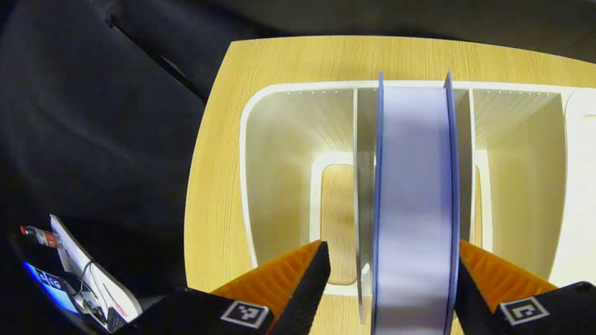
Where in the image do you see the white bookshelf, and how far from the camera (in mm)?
[290, 149], 277 mm

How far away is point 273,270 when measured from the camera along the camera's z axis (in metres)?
0.121

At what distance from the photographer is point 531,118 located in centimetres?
16.5

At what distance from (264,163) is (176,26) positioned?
1.401ft

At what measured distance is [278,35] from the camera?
0.412 meters

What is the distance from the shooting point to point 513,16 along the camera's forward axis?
216mm

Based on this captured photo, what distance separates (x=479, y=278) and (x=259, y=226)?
6.62 inches

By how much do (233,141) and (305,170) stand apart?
0.142 metres

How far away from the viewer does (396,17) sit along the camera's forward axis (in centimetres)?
30.3

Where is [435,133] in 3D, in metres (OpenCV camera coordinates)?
(0.064, -0.018, 0.111)

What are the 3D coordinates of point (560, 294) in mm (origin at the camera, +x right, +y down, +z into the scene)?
(83, 58, 48)

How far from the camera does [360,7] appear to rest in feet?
0.983

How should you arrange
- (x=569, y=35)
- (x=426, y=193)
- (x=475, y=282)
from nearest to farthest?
(x=475, y=282) → (x=426, y=193) → (x=569, y=35)

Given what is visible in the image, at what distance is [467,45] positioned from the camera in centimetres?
31.0

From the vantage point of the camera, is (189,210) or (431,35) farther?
(189,210)

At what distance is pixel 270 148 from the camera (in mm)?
240

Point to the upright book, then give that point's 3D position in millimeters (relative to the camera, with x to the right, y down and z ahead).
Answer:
(412,231), at (50, 34, 109)

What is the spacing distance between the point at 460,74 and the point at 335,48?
203 millimetres
